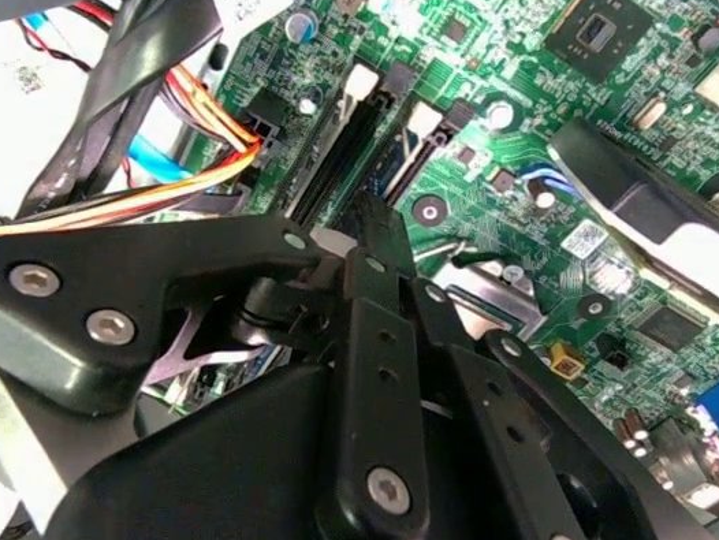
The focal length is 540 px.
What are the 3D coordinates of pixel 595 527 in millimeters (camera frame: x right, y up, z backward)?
(41, -45, -97)

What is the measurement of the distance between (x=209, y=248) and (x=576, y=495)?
0.269ft

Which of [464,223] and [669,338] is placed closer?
[464,223]

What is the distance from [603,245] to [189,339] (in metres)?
0.149

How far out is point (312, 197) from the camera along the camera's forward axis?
7.01 inches

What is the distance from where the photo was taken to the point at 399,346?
95mm

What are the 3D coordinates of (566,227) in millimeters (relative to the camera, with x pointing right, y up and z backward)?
(71, 15, -189)

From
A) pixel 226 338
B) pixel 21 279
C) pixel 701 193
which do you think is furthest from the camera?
pixel 701 193

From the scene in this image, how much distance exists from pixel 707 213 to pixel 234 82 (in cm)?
12.9

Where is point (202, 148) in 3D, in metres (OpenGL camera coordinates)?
(-0.051, 0.040, -0.174)

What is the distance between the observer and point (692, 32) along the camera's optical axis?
0.153 metres

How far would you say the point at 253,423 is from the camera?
0.074 metres

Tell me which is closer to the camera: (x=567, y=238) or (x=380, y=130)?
(x=380, y=130)

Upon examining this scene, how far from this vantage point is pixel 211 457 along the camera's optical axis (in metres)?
0.066

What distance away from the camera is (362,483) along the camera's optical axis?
6.5 cm

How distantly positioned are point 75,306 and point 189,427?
0.076 feet

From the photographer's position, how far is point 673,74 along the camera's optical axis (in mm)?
160

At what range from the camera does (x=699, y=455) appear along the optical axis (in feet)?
0.749

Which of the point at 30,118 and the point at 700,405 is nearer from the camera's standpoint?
the point at 30,118

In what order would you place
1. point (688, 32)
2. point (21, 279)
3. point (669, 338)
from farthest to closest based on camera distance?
point (669, 338) → point (688, 32) → point (21, 279)

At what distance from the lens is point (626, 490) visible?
9.5 cm

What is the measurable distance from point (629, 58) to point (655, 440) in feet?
0.544

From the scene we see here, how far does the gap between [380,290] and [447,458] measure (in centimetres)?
4.0
